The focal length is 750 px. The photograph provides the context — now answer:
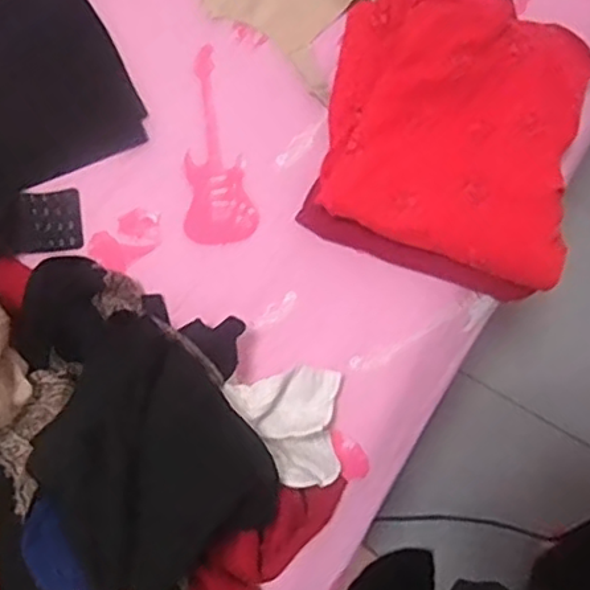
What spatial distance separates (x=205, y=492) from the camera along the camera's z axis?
575mm

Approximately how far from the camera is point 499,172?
2.559 feet

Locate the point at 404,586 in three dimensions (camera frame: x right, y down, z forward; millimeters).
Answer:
(167, 451, 1174)

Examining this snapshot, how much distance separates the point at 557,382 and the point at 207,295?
766 mm

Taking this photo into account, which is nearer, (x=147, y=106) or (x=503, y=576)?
(x=147, y=106)

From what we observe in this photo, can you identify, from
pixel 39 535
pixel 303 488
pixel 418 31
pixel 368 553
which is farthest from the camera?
pixel 368 553

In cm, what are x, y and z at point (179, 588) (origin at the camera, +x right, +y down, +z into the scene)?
(-10.0, 25.2, 63.9)

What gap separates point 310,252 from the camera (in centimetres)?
79.1

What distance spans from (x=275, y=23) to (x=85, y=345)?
43.1 cm

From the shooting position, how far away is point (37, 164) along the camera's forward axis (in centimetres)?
79.6

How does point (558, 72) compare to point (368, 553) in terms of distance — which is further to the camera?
point (368, 553)

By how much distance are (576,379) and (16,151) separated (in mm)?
973

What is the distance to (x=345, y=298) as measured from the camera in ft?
2.569

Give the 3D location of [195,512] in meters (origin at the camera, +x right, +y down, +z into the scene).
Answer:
(-0.077, 0.167, 0.570)

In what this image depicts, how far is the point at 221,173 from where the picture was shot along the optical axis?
794 mm

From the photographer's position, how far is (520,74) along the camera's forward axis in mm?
786

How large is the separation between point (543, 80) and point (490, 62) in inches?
2.41

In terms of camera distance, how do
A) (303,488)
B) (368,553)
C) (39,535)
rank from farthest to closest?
(368,553) → (303,488) → (39,535)

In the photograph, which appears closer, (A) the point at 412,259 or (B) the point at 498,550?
(A) the point at 412,259

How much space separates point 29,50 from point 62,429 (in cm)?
43.9

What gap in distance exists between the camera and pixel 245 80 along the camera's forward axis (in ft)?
2.684

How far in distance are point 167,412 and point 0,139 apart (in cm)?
38.8

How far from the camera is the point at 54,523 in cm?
56.6
